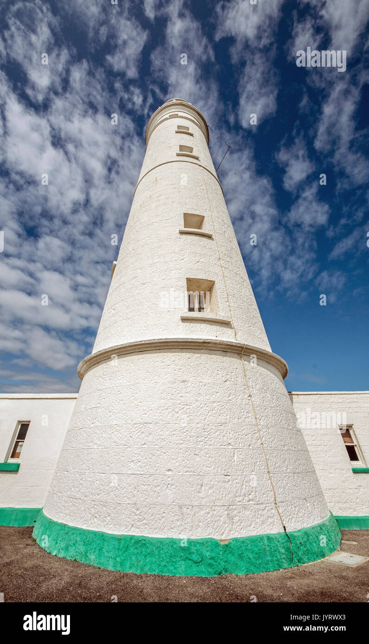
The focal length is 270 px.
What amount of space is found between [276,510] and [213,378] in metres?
2.35

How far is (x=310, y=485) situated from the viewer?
17.5ft

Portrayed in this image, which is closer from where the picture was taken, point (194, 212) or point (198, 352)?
point (198, 352)

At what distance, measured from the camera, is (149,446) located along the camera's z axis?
4641 mm

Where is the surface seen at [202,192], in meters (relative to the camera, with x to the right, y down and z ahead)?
(0.58, -4.22, 8.87)

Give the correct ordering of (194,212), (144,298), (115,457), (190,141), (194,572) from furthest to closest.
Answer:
1. (190,141)
2. (194,212)
3. (144,298)
4. (115,457)
5. (194,572)

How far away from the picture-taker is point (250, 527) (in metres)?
4.23

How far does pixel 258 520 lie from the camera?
14.2 ft

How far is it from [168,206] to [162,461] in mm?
6878

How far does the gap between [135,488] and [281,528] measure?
243cm

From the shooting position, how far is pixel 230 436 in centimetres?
475

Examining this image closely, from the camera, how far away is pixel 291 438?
18.2 ft

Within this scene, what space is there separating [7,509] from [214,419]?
266 inches

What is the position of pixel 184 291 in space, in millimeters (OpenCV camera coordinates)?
(-5, -705, 6340)

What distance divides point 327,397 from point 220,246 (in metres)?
5.67

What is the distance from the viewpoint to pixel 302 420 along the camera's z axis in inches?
319

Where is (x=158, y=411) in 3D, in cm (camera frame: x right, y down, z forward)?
(-46, 160, 489)

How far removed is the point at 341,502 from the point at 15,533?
8.01 m

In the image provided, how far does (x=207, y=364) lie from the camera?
537 centimetres

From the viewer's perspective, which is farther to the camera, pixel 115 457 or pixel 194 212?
pixel 194 212

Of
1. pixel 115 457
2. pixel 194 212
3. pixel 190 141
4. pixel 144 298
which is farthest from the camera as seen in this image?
pixel 190 141

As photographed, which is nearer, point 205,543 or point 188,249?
point 205,543

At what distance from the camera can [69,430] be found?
6.02 m
